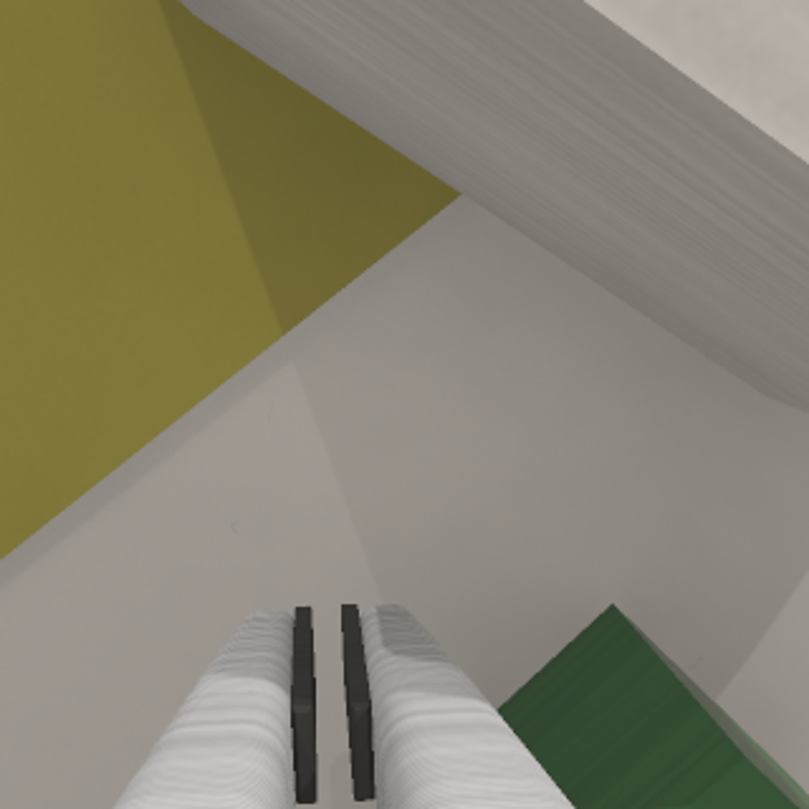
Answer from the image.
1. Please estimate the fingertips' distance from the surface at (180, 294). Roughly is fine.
The fingertips are 2 inches from the surface at (180, 294).
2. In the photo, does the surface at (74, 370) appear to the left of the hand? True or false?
True
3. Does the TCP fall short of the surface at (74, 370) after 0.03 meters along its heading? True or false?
False
